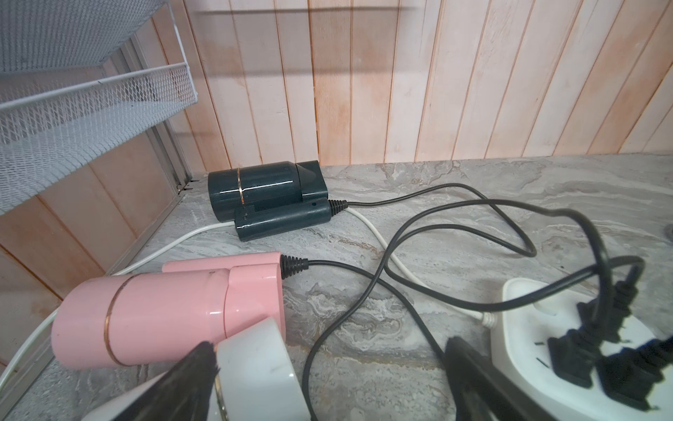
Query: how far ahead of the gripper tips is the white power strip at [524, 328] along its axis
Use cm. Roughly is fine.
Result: 6 centimeters
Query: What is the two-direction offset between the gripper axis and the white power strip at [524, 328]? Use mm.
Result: 146 millimeters right, 62 millimeters down
